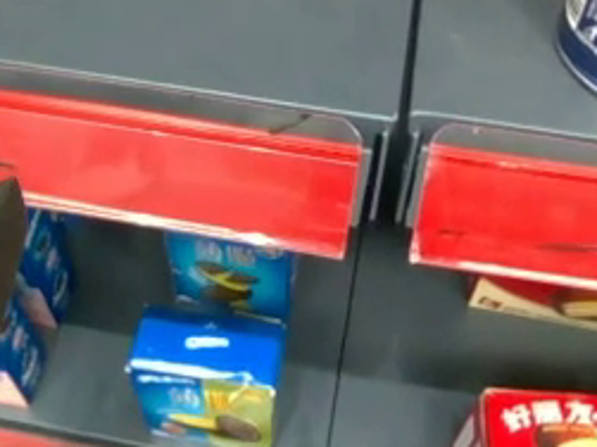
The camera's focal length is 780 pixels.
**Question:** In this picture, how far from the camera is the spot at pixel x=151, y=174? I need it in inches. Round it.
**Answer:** 10 in

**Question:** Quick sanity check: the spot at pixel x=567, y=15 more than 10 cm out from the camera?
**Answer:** Yes

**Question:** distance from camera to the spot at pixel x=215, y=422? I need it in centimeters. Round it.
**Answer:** 53 cm

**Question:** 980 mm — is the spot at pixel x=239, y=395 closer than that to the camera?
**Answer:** Yes

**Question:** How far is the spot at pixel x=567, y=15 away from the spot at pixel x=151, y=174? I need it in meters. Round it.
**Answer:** 0.14 m

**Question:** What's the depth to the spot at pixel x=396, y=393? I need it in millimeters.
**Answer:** 597 mm

